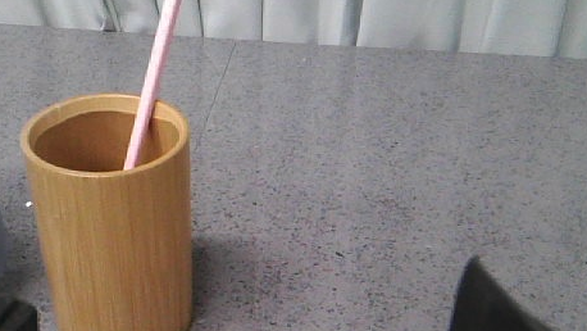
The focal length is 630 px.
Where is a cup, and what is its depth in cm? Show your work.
Position in the image: (113, 225)
Opposite edges: (39, 232), (190, 229)
Apparent size = √((190 - 39)² + (232 - 229)²) = 151 px
Physical size ≈ 7.7 cm
Distance from the camera = focal length · physical size / apparent size = 630 · 7.7 / 151 = 32.1 cm
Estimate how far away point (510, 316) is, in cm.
9.8
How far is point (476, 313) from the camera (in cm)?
10.3
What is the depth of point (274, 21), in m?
0.727
